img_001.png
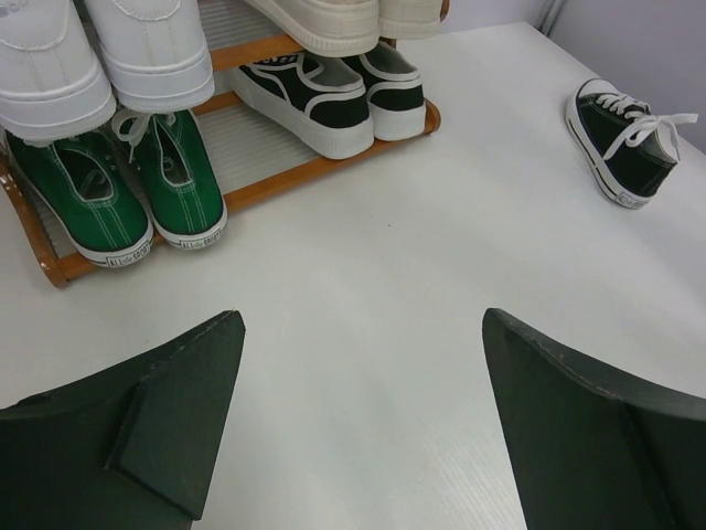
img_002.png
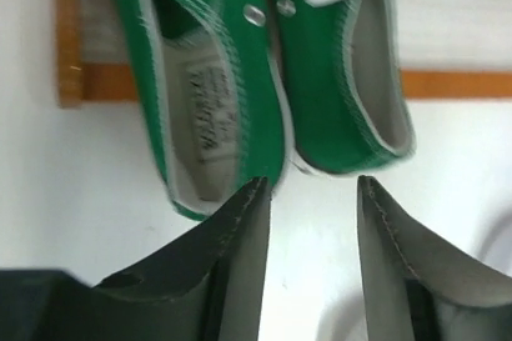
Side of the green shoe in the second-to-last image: left.
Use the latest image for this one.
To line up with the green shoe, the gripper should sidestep right.
